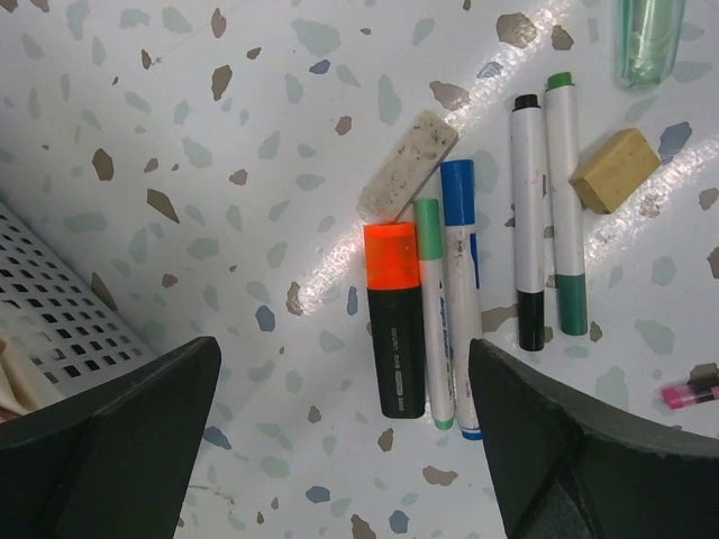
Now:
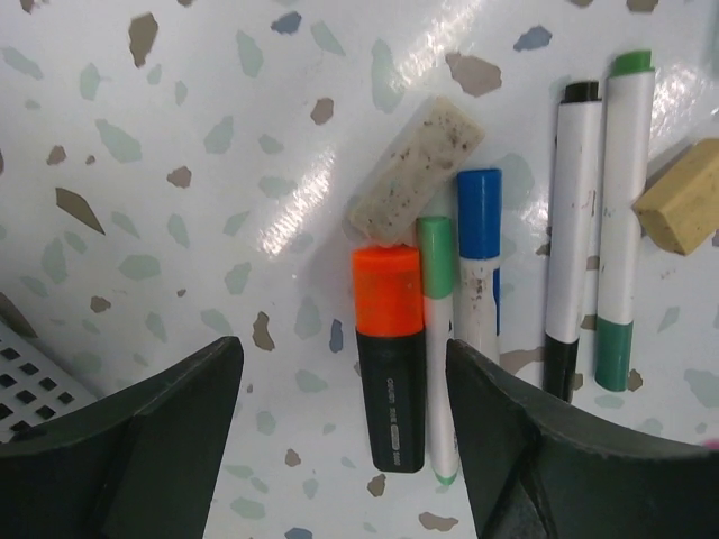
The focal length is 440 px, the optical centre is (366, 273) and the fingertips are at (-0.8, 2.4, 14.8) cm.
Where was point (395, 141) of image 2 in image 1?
[395, 144]
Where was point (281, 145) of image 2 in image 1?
[313, 151]
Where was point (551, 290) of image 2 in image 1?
[518, 253]
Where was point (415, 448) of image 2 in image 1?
[416, 393]
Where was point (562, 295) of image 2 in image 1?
[525, 253]
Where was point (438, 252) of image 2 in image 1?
[429, 223]
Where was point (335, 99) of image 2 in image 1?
[352, 116]
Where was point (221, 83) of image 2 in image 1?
[273, 109]
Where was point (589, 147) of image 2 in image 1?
[534, 139]
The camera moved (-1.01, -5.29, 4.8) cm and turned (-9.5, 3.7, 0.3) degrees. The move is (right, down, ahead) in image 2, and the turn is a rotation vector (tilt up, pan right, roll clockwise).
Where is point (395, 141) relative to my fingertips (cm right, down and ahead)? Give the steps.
Same point in image 1: (395, 144)
Lens distortion: small
With the camera's turn undone = (395, 144) rotated by (9.5, -3.7, -0.3) degrees = (367, 60)
Shift in y = 60 − 141 = -81 px
Pixels from centre = 60 − 273 = -213 px
Depth = (focal length × move down − pixels from centre × move ahead) / shift = (440 × (-5.29) − (-213) × 4.8) / (-81) = (-2327.6 − (-1022.4)) / (-81) = -1305.2 / (-81) = 16.1 cm
Right of the camera = (x − centre x) × depth / focal length = (395 − 366) × 16.1 / 440 = 1.1 cm
Down from the camera = (y − centre y) × depth / focal length = (141 − 273) × 16.1 / 440 = -4.8 cm
From the fingertips = (right, down, depth) − fingertips = (1.1, -4.8, 16.1) − (-0.8, 2.4, 14.8) = (1.9, -7.2, 1.3) cm
Between the fingers? no
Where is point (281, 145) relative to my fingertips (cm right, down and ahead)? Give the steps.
Same point in image 1: (313, 151)
Lens distortion: small
With the camera's turn undone = (313, 151) rotated by (9.5, -3.7, -0.3) degrees = (279, 66)
Shift in y = 66 − 145 = -79 px
Pixels from centre = 66 − 273 = -207 px
Depth = (focal length × move down − pixels from centre × move ahead) / shift = (440 × (-5.29) − (-207) × 4.8) / (-79) = (-2327.6 − (-993.6)) / (-79) = -1334 / (-79) = 16.9 cm
Right of the camera = (x − centre x) × depth / focal length = (281 − 366) × 16.9 / 440 = -3.3 cm
Down from the camera = (y − centre y) × depth / focal length = (145 − 273) × 16.9 / 440 = -4.9 cm
From the fingertips = (right, down, depth) − fingertips = (-3.3, -4.9, 16.9) − (-0.8, 2.4, 14.8) = (-2.5, -7.3, 2.1) cm
Between the fingers? no
